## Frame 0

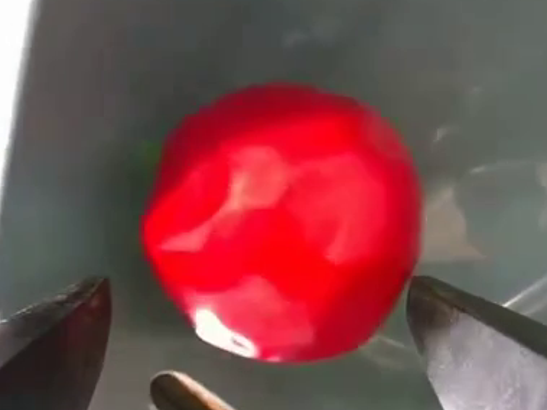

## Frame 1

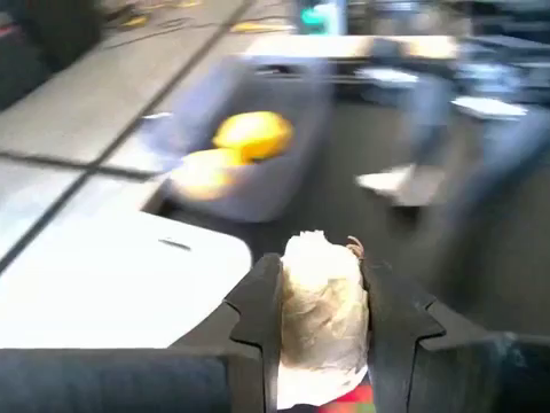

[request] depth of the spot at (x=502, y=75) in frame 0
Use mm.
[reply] I'd estimate 123 mm.
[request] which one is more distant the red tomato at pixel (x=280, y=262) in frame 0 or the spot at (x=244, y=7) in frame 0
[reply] The spot at (x=244, y=7) in frame 0 lies farther out.
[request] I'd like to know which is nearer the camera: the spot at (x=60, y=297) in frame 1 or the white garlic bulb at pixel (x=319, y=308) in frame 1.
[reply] The white garlic bulb at pixel (x=319, y=308) in frame 1 is nearer the lens.
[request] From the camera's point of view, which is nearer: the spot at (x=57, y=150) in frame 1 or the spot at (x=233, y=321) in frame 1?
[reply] Should be the spot at (x=233, y=321) in frame 1.
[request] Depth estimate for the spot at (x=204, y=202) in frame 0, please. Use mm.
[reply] Roughly 92 mm.
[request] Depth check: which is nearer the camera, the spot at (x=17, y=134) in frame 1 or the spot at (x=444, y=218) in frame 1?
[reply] The spot at (x=444, y=218) in frame 1 is nearer the lens.
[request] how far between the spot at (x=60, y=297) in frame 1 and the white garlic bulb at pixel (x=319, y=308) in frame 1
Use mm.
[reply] Estimated: 243 mm.
